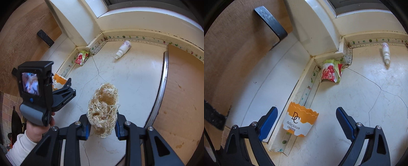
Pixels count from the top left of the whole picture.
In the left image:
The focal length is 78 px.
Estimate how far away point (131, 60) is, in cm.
19.9
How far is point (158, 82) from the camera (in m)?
0.142
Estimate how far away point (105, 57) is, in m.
0.252
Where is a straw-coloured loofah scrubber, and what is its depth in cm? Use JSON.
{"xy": [103, 111], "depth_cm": 9.0}
